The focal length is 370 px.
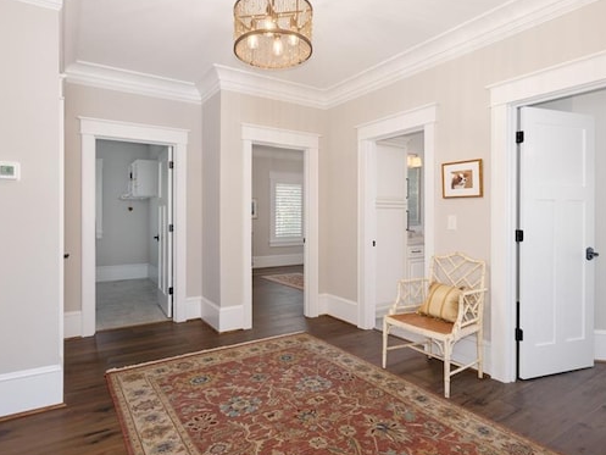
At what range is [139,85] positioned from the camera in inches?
162

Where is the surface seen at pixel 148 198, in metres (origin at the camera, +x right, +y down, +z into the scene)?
(-3.11, -0.59, 7.28)

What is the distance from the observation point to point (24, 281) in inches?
92.1

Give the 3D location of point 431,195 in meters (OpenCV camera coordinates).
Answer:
(1.18, -0.30, 3.55)

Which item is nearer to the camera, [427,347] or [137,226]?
[427,347]

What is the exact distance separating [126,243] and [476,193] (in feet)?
21.6

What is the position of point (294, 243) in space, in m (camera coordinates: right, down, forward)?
(-0.24, 0.39, 9.40)

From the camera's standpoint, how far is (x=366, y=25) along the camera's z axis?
3.08 meters

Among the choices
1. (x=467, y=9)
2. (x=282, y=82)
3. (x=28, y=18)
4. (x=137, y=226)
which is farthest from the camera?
(x=137, y=226)

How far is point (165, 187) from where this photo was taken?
4665 millimetres

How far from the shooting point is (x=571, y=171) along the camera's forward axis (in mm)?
3155

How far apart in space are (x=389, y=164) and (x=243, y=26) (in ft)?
9.26

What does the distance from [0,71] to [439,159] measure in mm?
3403

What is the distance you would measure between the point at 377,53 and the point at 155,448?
3626 millimetres

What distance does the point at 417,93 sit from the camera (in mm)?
3652

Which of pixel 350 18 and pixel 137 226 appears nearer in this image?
pixel 350 18

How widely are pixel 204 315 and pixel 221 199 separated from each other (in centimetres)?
147

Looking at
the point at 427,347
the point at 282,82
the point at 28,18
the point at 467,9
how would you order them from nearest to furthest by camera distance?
1. the point at 28,18
2. the point at 467,9
3. the point at 427,347
4. the point at 282,82

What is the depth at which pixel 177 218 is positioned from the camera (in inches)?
173

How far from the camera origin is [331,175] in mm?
4783

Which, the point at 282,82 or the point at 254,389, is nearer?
the point at 254,389

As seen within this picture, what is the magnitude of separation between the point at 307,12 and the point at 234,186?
7.36 ft

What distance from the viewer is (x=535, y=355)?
3046 mm
